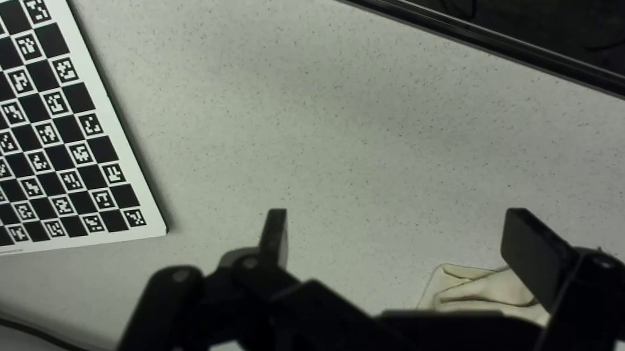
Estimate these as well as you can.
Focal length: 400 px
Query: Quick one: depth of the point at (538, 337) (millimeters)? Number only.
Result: 80
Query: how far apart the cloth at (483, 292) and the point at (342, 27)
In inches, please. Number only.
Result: 13.1
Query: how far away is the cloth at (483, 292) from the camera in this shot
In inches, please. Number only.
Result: 18.1
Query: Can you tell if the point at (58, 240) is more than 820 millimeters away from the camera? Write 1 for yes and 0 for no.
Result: 0
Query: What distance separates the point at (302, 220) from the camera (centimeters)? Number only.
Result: 47.9
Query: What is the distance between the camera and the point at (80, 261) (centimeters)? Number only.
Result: 57.8
